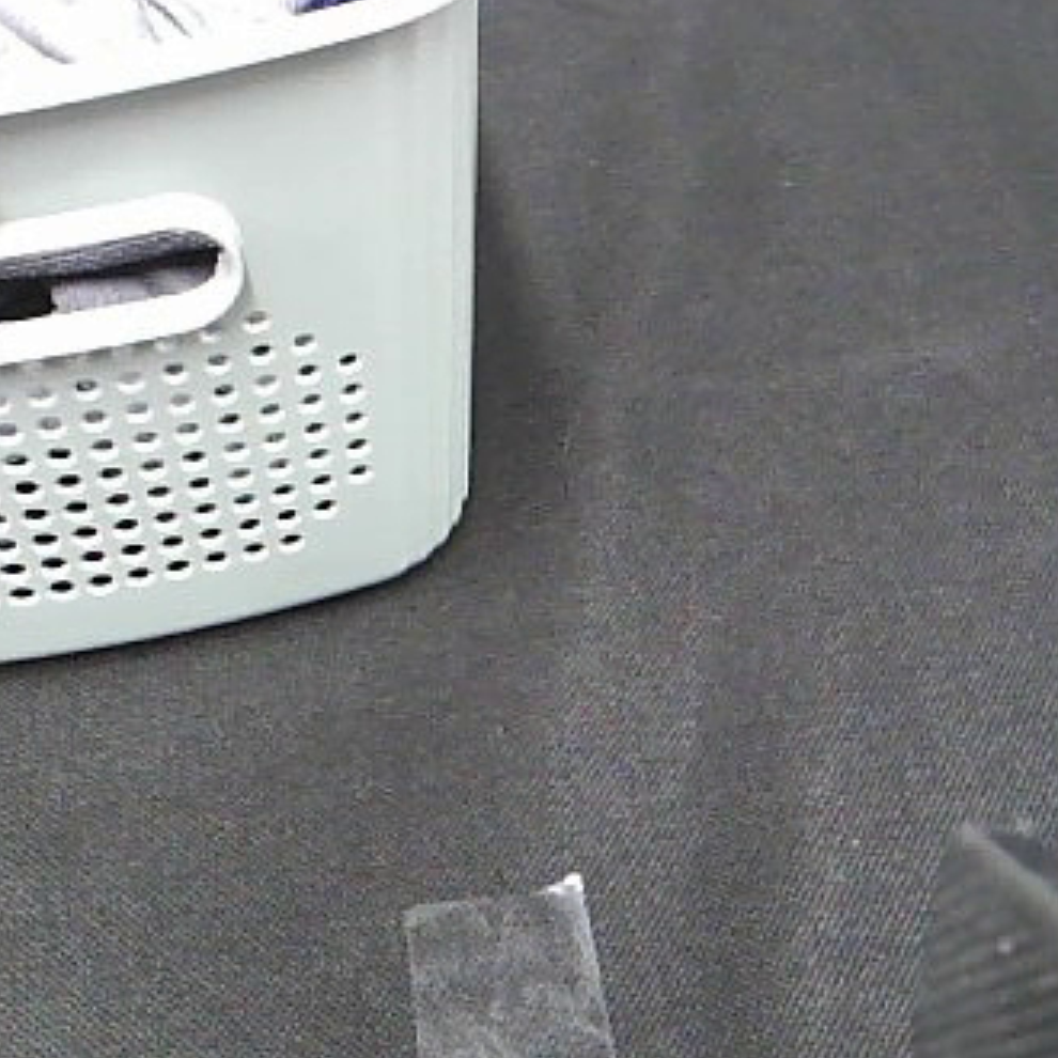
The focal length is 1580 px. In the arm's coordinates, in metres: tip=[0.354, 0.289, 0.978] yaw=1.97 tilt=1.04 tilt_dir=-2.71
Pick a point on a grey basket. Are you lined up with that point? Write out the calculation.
Grey basket: at (40, 479)
Going straight down, the gripper lands: below the picture
Offset right in the picture: about -0.098 m
Offset up in the picture: about 0.201 m
Picture right, in the arm's axes = (cos(yaw), sin(yaw)) = (cos(1.97), sin(1.97)) = (-0.389, 0.921)
Picture up, in the arm's axes = (-sin(yaw), cos(yaw)) = (-0.921, -0.389)
Move = offset right * picture right + offset up * picture up = -0.098 * (-0.389, 0.921) + 0.201 * (-0.921, -0.389) = (-0.147, -0.168) m
Goal = tip + move = (0.354, 0.289) + (-0.147, -0.168) = (0.207, 0.121) m
Distance to move = sqrt((-0.147)^2 + (-0.168)^2) = 0.223 m
Lined up (within 0.02 m)? 0.223 >= 0.02, so no
